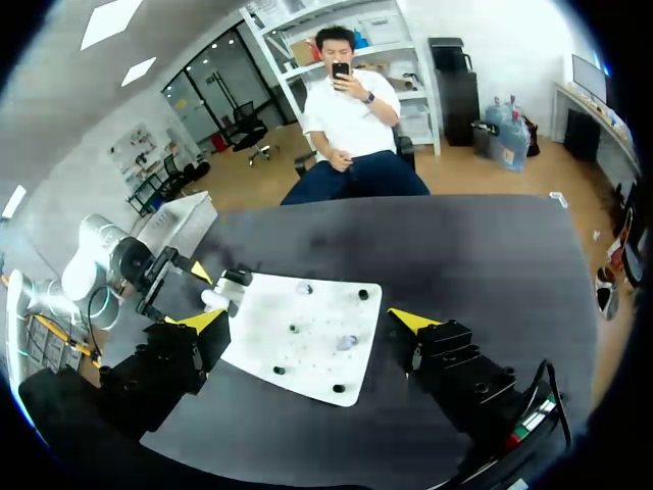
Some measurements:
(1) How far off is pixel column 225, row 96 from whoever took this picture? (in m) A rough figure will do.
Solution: Around 3.39m.
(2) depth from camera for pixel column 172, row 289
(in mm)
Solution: Around 452mm.
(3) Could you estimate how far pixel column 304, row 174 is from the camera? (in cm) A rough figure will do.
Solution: Around 105cm.
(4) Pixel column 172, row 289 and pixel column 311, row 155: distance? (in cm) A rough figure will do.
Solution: Around 93cm.
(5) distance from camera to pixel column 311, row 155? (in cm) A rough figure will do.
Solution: Around 111cm.
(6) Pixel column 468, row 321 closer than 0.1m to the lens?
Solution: No.
